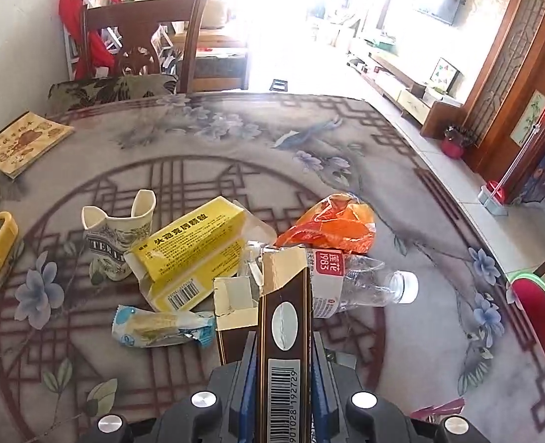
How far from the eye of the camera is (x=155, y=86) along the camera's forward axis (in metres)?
0.682

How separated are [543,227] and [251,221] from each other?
9.429ft

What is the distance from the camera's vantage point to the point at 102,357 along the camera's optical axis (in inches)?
8.71

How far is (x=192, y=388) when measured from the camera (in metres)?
0.218

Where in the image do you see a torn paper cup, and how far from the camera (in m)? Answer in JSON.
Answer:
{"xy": [117, 235], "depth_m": 0.237}

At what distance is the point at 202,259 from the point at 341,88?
3.026m

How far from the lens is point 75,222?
322 millimetres

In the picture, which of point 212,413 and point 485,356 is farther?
point 485,356

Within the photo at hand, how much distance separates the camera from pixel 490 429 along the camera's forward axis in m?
0.202

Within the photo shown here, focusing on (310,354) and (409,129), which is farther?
(409,129)

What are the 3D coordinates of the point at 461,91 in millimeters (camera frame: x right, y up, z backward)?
(1716, 1293, -2277)

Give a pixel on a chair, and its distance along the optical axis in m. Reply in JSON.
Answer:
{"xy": [139, 46], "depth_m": 0.794}

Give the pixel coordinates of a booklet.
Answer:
[25,141]

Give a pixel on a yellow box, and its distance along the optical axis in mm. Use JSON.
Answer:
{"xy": [189, 250], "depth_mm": 254}

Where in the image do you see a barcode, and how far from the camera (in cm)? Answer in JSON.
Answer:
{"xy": [281, 366], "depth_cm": 9.3}

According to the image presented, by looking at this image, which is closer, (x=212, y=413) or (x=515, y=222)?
(x=212, y=413)

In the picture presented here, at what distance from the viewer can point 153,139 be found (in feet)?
1.496

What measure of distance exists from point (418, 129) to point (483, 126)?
635 millimetres

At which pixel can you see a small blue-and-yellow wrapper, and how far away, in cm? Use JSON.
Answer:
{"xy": [159, 330], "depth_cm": 22.3}

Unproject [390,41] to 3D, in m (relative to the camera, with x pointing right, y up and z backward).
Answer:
(1.392, 2.283, -3.106)

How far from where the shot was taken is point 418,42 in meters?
2.721

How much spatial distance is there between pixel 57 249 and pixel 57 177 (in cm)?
15.2

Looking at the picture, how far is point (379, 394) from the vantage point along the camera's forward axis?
0.231 meters
